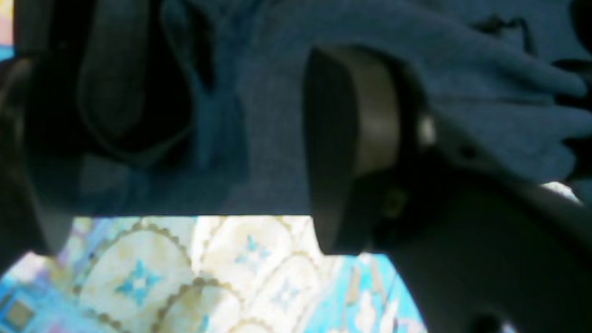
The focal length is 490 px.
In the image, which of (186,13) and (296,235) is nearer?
(186,13)

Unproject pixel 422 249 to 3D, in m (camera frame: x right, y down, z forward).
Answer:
(0.021, 0.014, 0.092)

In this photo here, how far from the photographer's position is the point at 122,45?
0.11 meters

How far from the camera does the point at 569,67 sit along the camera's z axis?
0.26m

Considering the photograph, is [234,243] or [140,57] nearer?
[140,57]

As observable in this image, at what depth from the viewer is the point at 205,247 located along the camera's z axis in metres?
0.16

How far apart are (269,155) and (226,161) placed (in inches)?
0.62

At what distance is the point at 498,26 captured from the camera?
23.9 cm

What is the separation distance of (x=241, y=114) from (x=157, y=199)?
36 millimetres

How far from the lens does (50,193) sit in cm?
8.6

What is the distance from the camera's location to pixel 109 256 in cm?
13.5

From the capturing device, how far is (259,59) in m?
0.14

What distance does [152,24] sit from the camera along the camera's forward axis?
0.381 ft

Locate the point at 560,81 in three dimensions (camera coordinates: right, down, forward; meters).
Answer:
(0.120, -0.040, 0.245)

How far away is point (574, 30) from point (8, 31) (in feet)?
0.95

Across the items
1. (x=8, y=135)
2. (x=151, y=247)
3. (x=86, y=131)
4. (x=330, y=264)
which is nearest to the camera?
(x=8, y=135)

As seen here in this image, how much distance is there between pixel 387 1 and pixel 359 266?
0.10m

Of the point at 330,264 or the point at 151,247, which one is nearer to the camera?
the point at 151,247

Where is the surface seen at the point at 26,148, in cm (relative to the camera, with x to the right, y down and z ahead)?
(-4.3, -0.3, 7.3)

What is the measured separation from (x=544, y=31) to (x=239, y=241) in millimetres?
195

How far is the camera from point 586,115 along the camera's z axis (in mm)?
269

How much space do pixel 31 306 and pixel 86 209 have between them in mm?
29

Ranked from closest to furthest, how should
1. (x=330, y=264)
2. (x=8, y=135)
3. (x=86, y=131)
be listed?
(x=8, y=135) → (x=86, y=131) → (x=330, y=264)
